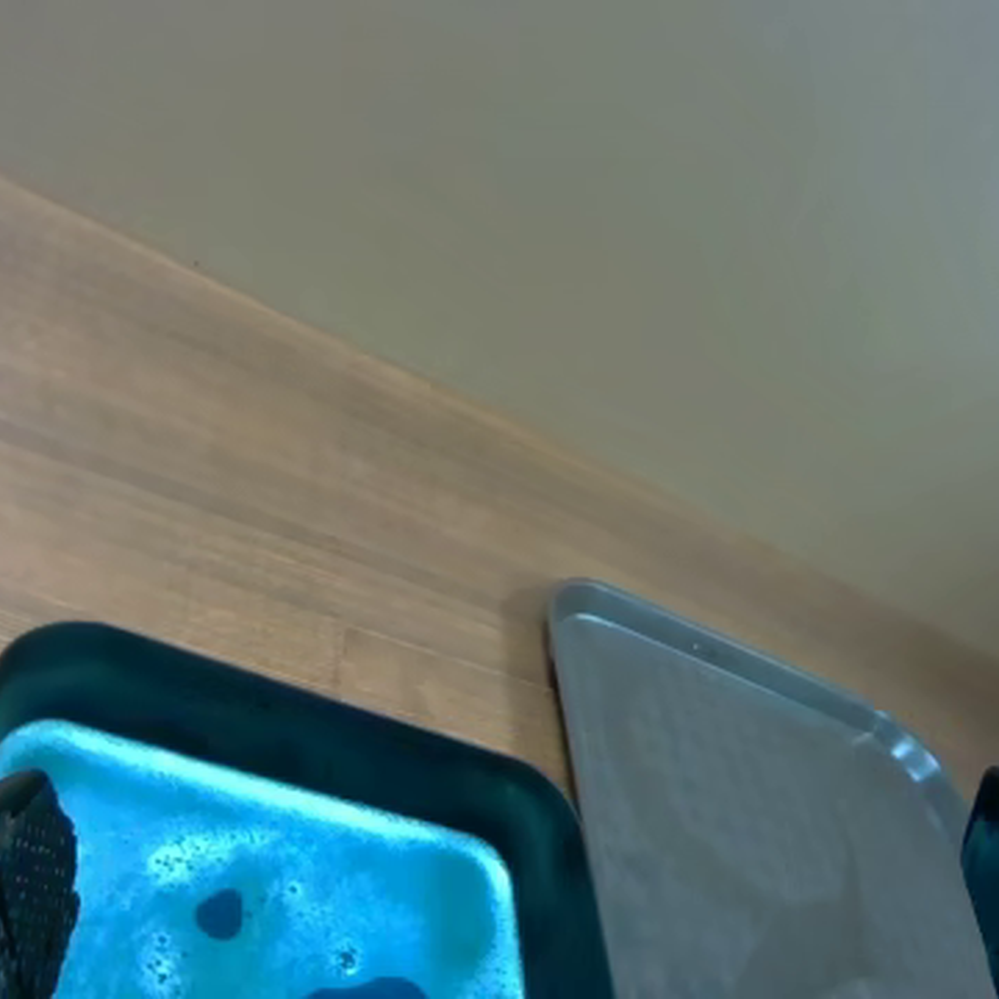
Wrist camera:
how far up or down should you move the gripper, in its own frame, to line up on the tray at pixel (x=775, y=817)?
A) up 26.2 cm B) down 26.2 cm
B)
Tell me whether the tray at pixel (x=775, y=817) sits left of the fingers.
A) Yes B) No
B)
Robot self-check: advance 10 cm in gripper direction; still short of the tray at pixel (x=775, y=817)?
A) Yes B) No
A)
